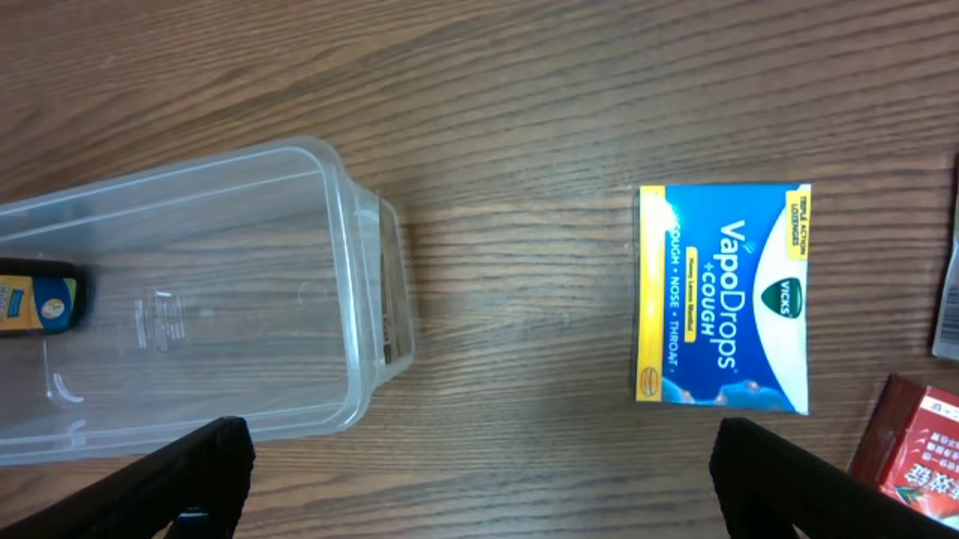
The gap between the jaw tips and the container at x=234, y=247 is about 0.299 m.
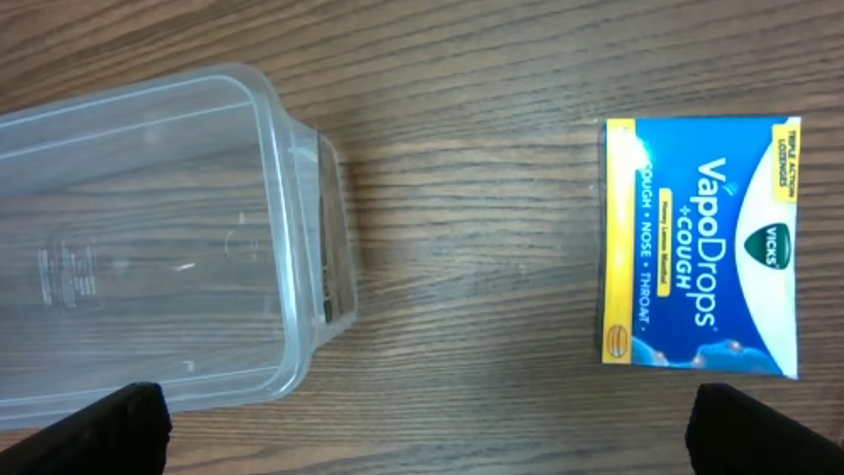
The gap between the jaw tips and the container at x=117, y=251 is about 0.309 m.
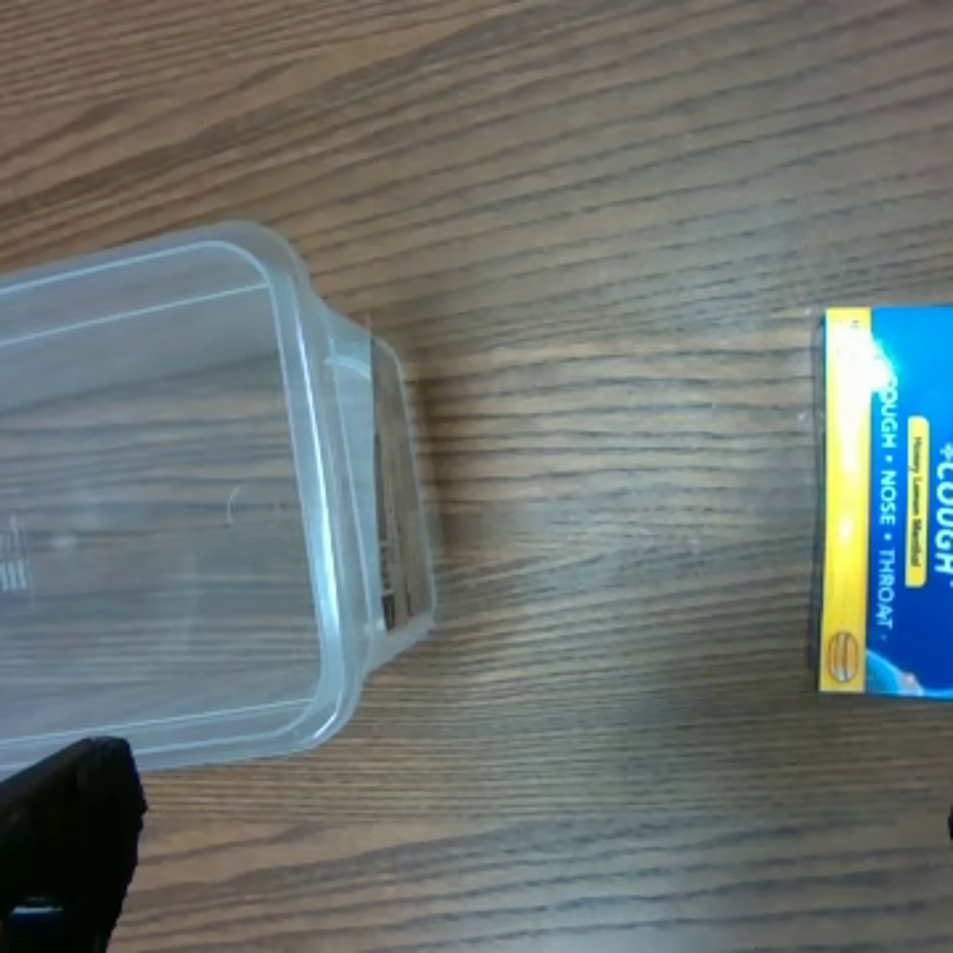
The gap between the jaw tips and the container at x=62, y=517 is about 0.308 m.
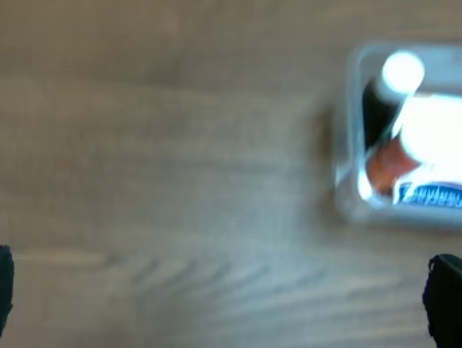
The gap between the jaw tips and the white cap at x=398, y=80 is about 0.259 m.
